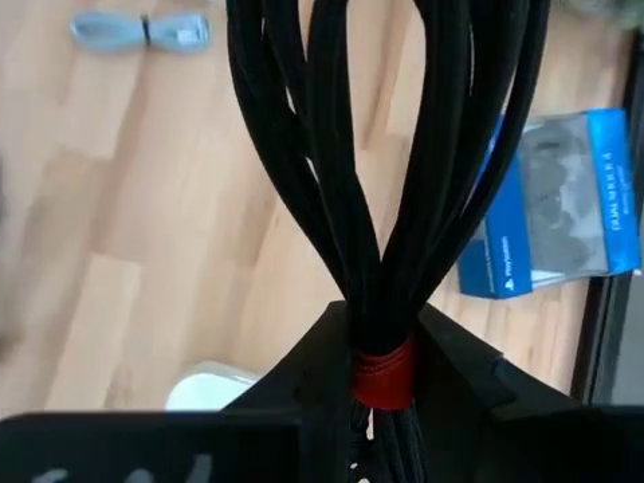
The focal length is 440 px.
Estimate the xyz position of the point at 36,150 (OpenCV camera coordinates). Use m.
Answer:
(-0.230, -0.073, 0.359)

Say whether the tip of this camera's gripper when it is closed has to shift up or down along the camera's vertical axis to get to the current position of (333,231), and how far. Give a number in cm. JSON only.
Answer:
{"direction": "up", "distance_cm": 2.1}

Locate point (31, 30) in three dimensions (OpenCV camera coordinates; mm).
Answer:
(-236, -172, 363)

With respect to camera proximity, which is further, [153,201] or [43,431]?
[153,201]

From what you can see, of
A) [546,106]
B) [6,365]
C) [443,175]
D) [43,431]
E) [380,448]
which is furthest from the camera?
[546,106]

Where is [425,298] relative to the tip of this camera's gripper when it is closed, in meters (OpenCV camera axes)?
(0.007, -0.007, -0.018)

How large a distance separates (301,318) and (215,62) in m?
0.248

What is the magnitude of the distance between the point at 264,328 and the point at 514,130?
34.1 cm

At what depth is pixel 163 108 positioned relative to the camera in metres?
0.386

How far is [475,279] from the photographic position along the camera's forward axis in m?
0.427

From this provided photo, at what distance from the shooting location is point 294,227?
16.20 inches

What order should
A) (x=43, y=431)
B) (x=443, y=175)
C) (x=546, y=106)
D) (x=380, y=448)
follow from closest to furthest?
(x=43, y=431), (x=443, y=175), (x=380, y=448), (x=546, y=106)

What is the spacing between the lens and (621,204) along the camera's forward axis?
435mm

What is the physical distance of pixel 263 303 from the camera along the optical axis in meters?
0.401

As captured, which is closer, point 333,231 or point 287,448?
point 287,448

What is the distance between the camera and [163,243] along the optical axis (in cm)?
38.1

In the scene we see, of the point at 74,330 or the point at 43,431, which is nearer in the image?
the point at 43,431

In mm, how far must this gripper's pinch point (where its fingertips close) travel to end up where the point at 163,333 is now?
314

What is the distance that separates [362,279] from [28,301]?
0.358 m

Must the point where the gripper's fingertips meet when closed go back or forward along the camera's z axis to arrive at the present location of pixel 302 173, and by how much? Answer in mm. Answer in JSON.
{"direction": "back", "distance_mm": 18}

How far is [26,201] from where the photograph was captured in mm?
355

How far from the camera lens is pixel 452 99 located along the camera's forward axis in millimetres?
76

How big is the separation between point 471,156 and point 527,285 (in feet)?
1.192

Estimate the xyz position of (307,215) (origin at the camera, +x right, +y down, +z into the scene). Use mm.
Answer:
(-3, -6, 92)

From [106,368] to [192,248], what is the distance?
0.120 meters

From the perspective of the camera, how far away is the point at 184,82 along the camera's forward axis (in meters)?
0.392

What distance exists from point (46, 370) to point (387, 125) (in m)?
0.372
